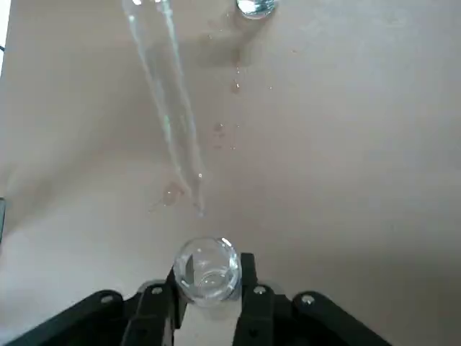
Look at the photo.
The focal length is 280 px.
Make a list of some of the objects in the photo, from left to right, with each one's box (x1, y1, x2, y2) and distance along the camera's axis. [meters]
clear plastic tube: [122, 0, 205, 215]; 0.393 m
clear glass ball: [174, 237, 241, 307]; 0.132 m

